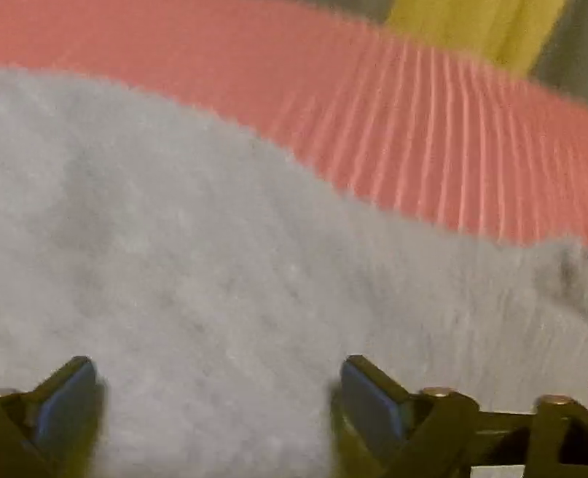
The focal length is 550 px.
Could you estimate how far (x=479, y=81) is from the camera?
1.501 ft

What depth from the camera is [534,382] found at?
18.5 cm

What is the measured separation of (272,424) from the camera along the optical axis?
152mm

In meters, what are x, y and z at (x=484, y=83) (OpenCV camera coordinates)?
(0.172, -0.136, 0.456)

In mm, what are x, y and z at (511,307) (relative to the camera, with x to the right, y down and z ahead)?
(86, 27, 205)

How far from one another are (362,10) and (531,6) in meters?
0.34

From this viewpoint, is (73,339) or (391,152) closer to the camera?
(73,339)

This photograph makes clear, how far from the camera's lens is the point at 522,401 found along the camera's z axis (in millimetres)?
177

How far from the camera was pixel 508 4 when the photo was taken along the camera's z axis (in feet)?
2.89

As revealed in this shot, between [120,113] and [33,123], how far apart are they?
0.121 ft

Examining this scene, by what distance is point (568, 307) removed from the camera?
8.42 inches

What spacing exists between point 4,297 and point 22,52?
9.58 inches

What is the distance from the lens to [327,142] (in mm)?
328

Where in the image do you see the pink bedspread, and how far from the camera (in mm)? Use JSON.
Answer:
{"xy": [140, 7], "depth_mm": 410}

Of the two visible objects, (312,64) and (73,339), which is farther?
(312,64)

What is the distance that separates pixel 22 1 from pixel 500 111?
399 mm

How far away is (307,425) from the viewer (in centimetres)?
15.4

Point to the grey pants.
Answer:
(106, 262)

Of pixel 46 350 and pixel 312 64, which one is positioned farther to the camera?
pixel 312 64
